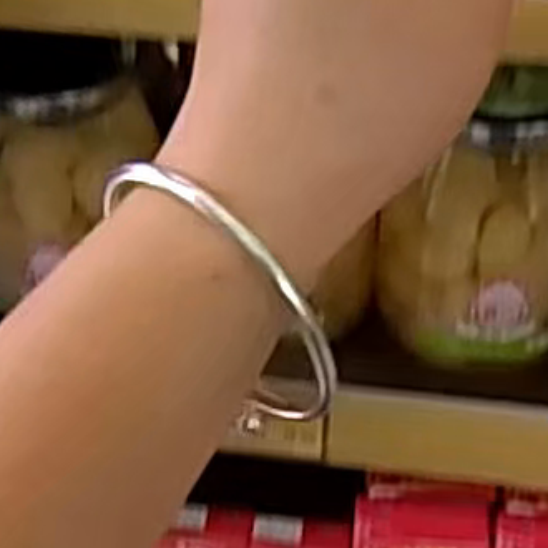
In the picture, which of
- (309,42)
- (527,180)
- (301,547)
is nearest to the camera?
(309,42)

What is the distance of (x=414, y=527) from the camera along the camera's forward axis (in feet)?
1.898

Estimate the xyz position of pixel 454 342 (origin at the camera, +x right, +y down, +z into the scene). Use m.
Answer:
(0.083, 0.032, 0.546)

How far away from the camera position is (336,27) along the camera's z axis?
0.223 metres

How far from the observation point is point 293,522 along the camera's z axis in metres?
0.609

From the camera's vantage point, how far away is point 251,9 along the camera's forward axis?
0.234m

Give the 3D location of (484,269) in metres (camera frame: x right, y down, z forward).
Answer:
(0.092, -0.002, 0.520)

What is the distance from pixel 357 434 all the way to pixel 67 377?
35.0 centimetres

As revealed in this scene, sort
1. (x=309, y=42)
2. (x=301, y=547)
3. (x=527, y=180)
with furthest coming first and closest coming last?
(x=301, y=547) > (x=527, y=180) > (x=309, y=42)

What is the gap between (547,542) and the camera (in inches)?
22.65

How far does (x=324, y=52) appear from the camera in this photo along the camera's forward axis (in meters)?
0.224

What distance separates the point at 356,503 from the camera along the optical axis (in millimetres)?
594

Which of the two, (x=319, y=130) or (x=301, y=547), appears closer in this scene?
(x=319, y=130)

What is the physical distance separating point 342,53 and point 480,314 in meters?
0.320

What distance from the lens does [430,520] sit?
581mm

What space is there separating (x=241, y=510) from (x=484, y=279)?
185 millimetres

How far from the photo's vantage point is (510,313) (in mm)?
526

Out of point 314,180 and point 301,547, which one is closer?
point 314,180

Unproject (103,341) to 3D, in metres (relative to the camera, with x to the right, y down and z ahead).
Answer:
(-0.033, 0.013, 0.231)

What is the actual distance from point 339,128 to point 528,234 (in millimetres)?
308

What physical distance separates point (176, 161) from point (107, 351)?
0.042 m
